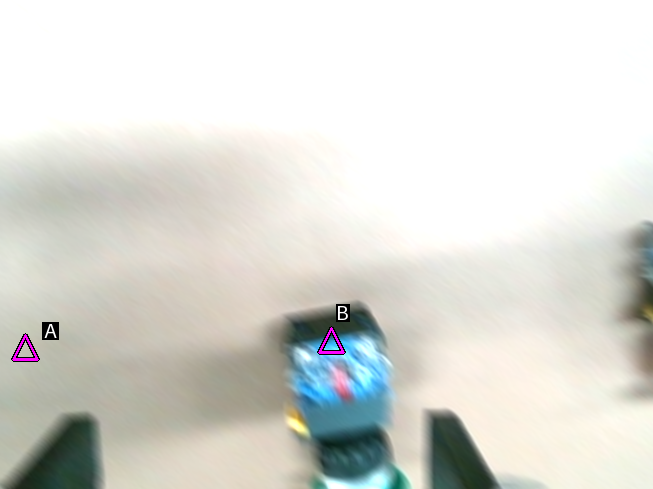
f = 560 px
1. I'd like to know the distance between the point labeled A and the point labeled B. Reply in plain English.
Estimated: 12.5 centimetres.
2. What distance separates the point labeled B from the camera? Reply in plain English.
20.1 centimetres from the camera.
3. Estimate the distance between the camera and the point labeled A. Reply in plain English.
Approximately 22.1 centimetres.
